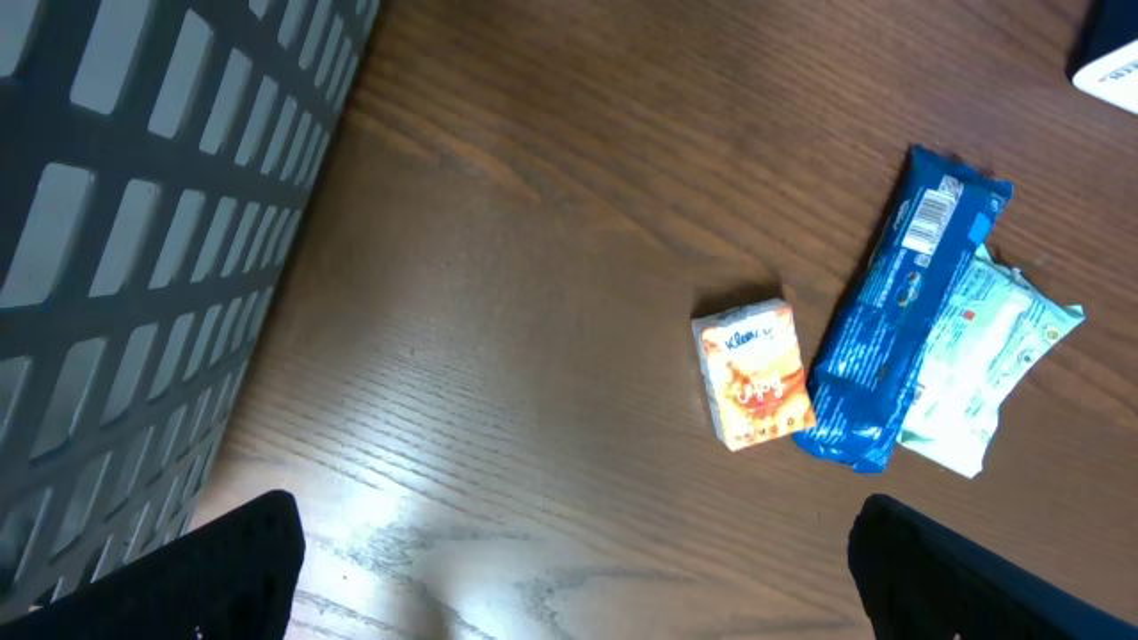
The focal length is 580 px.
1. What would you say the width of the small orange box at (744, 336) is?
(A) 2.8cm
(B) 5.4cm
B
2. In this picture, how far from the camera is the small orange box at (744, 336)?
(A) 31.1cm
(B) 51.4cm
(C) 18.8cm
A
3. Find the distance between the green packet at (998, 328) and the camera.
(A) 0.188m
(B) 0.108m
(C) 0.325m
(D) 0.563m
C
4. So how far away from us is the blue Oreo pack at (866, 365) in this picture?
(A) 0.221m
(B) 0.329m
B
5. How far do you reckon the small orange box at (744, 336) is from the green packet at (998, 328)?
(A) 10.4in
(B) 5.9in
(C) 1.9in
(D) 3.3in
B
